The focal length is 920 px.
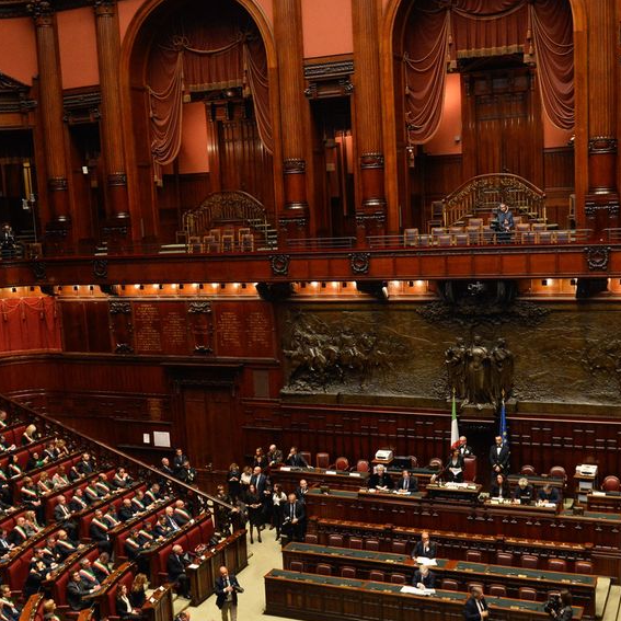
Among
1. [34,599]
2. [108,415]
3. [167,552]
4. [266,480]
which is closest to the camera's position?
[34,599]

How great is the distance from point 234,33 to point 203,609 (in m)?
12.3

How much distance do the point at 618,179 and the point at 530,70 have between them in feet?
11.5

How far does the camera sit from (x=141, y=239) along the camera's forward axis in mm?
20829

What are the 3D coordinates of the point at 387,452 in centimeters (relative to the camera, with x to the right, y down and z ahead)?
(145, 270, 1742)

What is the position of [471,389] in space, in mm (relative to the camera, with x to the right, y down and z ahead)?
(2985, 1463, 17084)

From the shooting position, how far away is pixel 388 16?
1818cm

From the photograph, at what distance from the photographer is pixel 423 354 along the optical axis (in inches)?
688

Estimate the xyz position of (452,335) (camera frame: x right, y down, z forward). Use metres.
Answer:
(2.65, 0.47, 17.22)

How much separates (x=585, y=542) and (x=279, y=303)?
7.54m

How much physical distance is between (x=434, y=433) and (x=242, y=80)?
28.4ft

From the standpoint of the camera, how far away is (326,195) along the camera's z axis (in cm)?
2034

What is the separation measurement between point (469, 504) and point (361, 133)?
25.0 ft

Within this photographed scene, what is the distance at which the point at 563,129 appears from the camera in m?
18.5

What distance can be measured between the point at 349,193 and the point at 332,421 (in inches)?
223

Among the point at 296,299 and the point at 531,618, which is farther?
the point at 296,299

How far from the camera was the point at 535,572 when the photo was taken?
519 inches

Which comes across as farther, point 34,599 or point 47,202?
point 47,202

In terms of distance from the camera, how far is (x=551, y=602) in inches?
462

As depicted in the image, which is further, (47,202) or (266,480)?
(47,202)

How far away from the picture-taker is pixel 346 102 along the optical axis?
19.9m

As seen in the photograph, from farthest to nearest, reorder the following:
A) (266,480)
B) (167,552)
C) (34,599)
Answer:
(266,480) > (167,552) > (34,599)

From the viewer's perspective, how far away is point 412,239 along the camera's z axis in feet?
56.4
